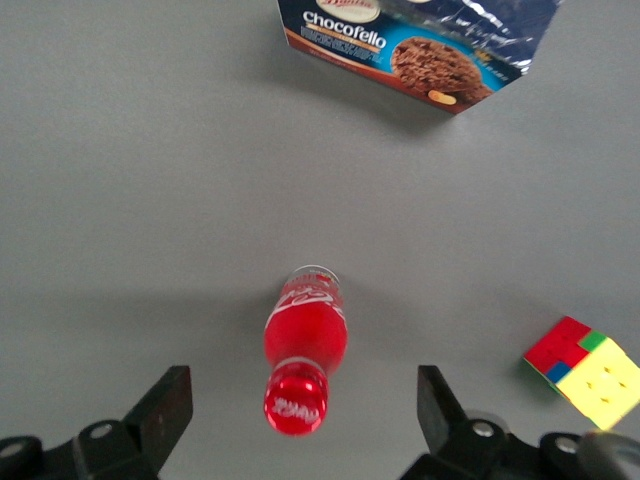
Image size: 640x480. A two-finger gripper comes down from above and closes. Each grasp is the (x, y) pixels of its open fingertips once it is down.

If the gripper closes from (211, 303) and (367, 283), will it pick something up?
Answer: No

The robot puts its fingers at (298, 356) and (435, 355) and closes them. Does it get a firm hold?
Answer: No

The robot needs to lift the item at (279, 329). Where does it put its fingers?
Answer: [[241, 365], [356, 369]]

